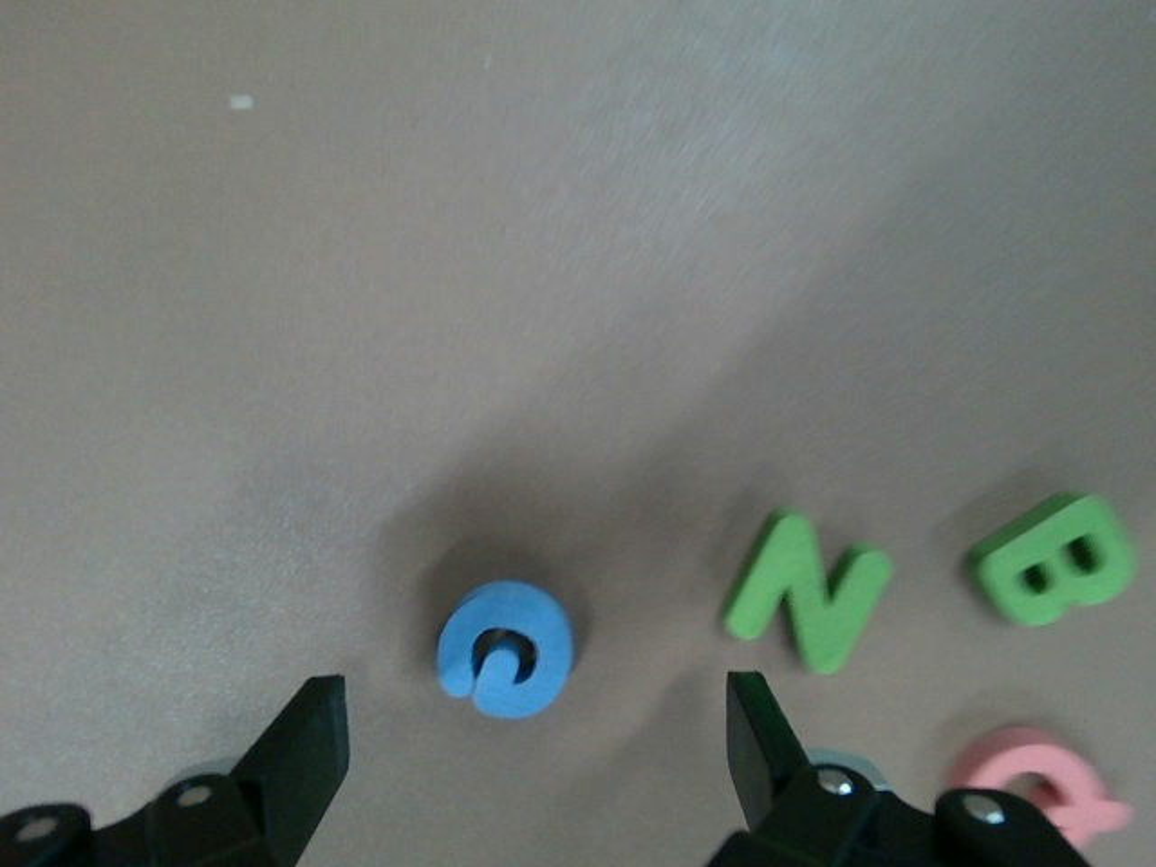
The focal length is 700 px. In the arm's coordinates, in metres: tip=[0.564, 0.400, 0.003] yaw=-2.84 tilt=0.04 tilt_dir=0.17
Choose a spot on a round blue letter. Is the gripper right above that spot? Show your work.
Round blue letter: pixel (506, 649)
Going straight down, the gripper lands at: (537, 684)
Gap right in the image ~ -0.007 m
Gap up in the image ~ 0.008 m
Image right, in the arm's axes = (cos(yaw), sin(yaw)) = (cos(-2.84), sin(-2.84)) = (-0.955, -0.297)
Image up, in the arm's axes = (-sin(yaw), cos(yaw)) = (0.297, -0.955)
Move = gap right * image right + gap up * image up = -0.007 * (-0.955, -0.297) + 0.008 * (0.297, -0.955) = (0.009, -0.006) m
Goal = tip + move = (0.564, 0.400) + (0.009, -0.006) = (0.573, 0.394) m
Length of the move = sqrt(0.009**2 + (-0.006)**2) = 0.011 m
Lined up (within 0.02 m)? 0.011 < 0.02, so yes
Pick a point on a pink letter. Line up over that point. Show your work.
Pink letter: pixel (1030, 768)
Going straight down, the gripper lands at: (537, 684)
Gap right in the image ~ 0.120 m
Gap up in the image ~ -0.023 m
Image right, in the arm's axes = (cos(yaw), sin(yaw)) = (cos(-2.84), sin(-2.84)) = (-0.955, -0.297)
Image up, in the arm's axes = (-sin(yaw), cos(yaw)) = (0.297, -0.955)
Move = gap right * image right + gap up * image up = 0.120 * (-0.955, -0.297) + (-0.023) * (0.297, -0.955) = (-0.121, -0.014) m
Goal = tip + move = (0.564, 0.400) + (-0.121, -0.014) = (0.443, 0.386) m
Length of the move = sqrt((-0.121)**2 + (-0.014)**2) = 0.122 m
Lined up to begin with (within 0.02 m)? 0.122 >= 0.02, so no
